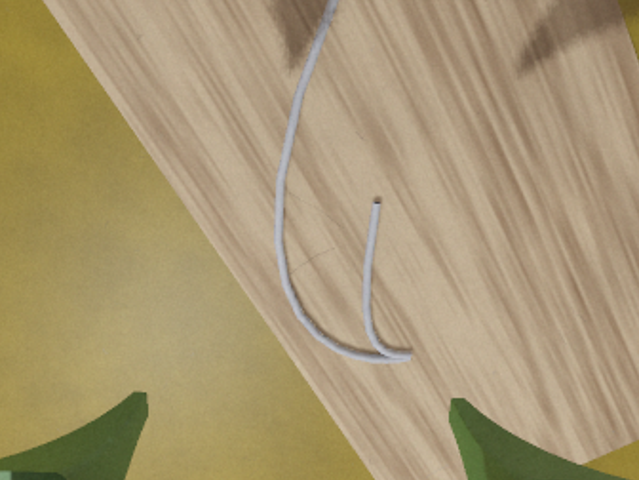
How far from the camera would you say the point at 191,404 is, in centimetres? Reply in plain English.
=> 31.0 cm.
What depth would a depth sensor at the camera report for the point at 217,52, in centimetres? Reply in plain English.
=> About 24.6 cm.
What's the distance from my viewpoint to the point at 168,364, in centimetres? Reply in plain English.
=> Somewhere near 30.1 cm.
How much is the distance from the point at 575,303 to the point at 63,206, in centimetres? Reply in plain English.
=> Around 27.0 cm.
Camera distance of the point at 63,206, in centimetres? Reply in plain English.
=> 26.9 cm or so.
